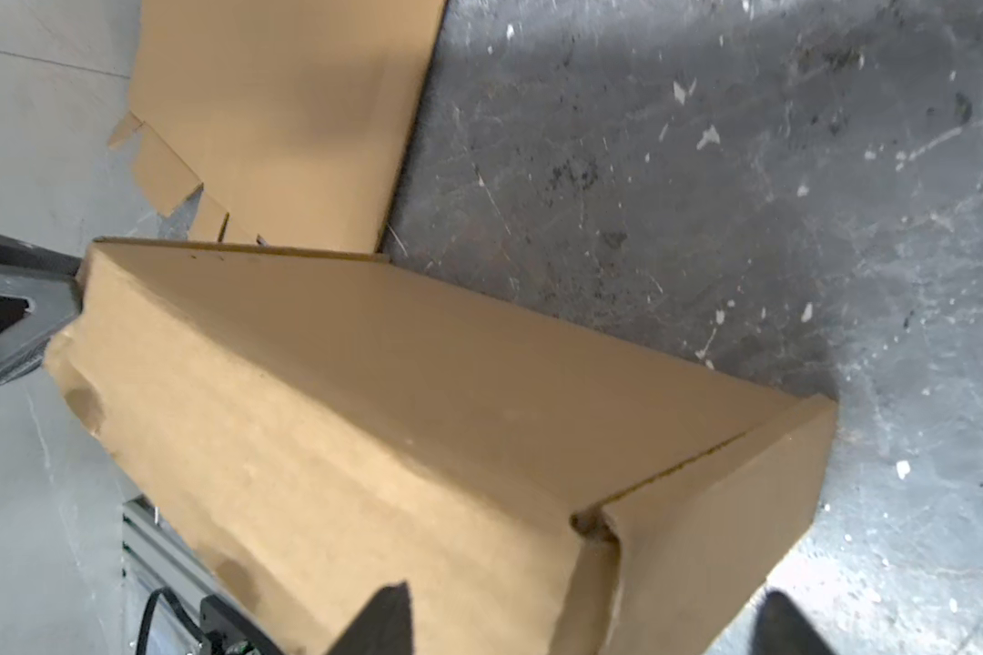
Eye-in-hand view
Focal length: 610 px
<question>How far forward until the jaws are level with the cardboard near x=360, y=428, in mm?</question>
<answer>51 millimeters ahead.</answer>
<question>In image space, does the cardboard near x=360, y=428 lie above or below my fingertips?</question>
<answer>In the image, the cardboard near x=360, y=428 is above the fingertips.</answer>
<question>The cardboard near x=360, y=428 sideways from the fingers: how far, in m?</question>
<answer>Close to 0.049 meters to the left.</answer>
